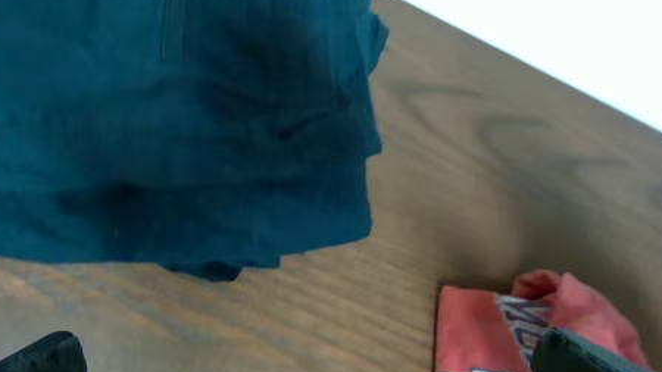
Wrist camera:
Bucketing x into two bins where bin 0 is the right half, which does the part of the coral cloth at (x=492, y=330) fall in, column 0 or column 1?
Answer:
column 0
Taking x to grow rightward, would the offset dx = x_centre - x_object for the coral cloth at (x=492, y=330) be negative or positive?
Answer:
negative
